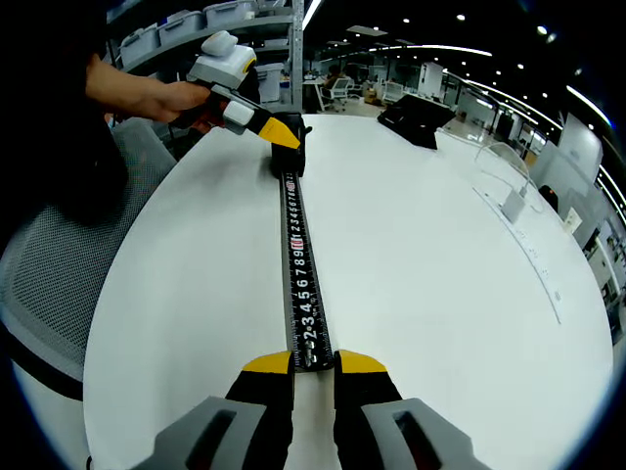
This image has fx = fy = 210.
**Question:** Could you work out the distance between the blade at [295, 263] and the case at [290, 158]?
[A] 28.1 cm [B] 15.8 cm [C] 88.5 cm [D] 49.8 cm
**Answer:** [B]

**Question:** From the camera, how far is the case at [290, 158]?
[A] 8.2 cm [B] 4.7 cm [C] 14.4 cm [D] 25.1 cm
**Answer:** [D]

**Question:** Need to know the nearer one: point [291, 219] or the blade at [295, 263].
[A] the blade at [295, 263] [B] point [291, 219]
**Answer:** [A]

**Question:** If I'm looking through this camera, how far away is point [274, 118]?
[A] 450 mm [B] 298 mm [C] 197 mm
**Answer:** [C]

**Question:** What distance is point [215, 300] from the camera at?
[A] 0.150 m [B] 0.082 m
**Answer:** [A]

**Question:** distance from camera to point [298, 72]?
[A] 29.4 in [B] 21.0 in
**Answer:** [A]

